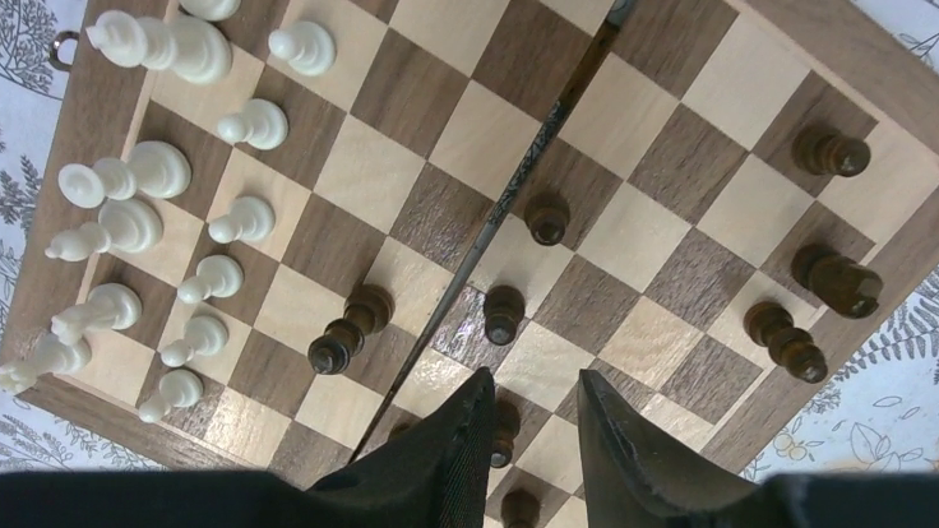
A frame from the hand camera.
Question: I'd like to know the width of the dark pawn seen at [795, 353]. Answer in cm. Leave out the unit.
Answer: 1.4

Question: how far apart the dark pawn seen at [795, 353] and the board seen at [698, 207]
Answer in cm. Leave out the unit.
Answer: 5.9

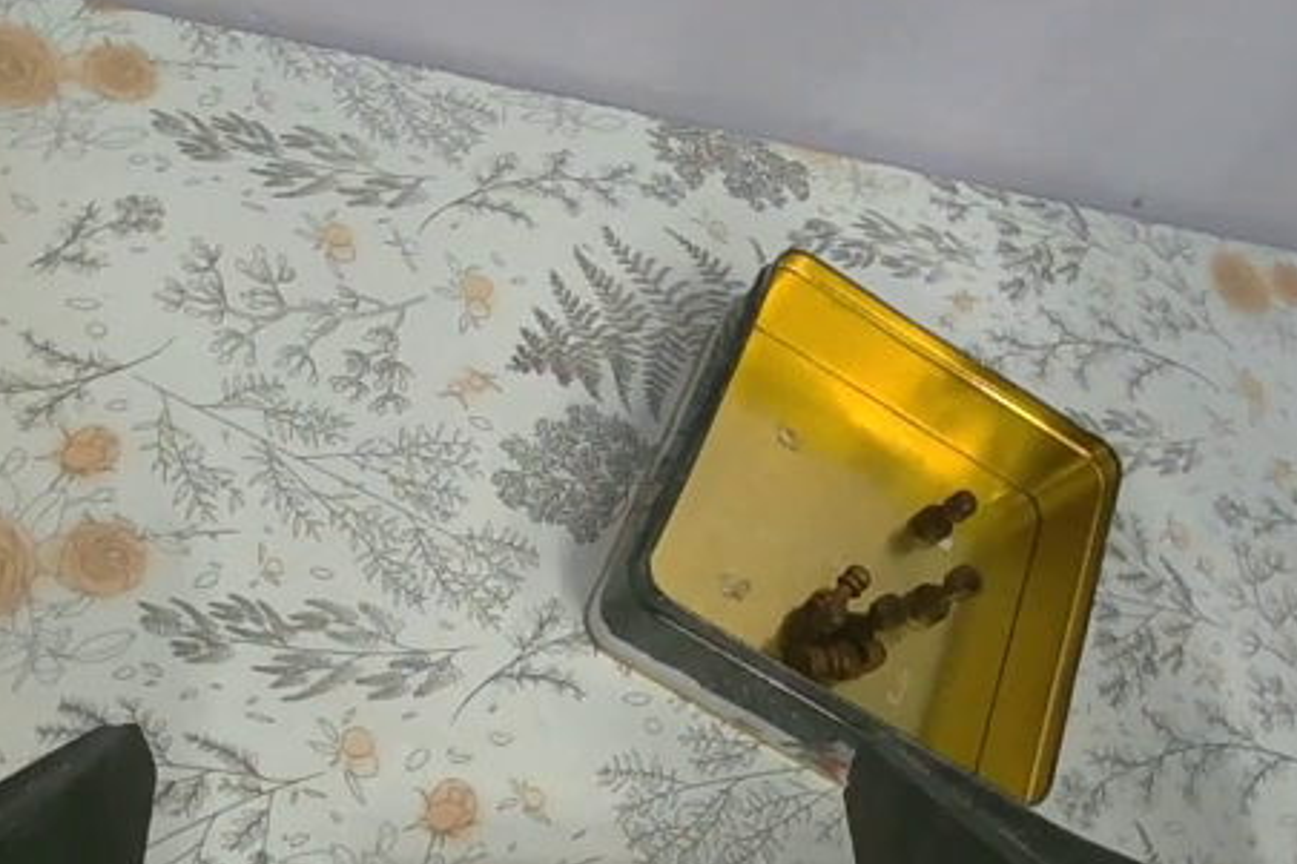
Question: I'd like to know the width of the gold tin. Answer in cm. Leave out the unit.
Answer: 17.8

